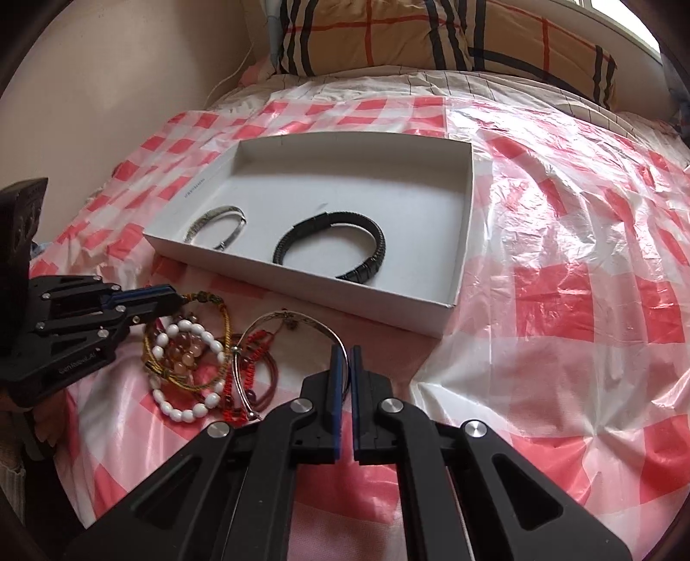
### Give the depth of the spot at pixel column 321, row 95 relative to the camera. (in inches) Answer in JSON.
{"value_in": 21.2}

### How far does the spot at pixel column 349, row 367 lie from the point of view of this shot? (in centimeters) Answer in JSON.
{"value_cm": 11.8}

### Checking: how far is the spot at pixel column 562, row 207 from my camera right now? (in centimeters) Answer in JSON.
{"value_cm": 15.9}

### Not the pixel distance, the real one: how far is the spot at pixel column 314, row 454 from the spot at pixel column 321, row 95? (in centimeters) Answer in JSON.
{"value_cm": 71.7}

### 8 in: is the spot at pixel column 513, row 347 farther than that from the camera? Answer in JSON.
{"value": false}

